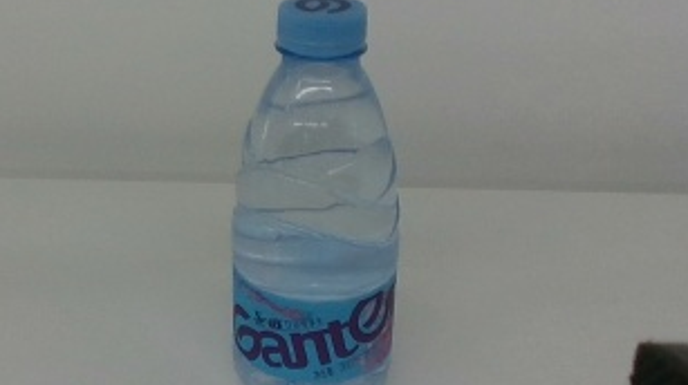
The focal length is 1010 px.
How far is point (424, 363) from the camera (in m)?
0.436
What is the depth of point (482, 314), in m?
0.471
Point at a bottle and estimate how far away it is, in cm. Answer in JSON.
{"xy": [314, 213], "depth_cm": 34.9}
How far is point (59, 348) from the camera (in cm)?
45.0
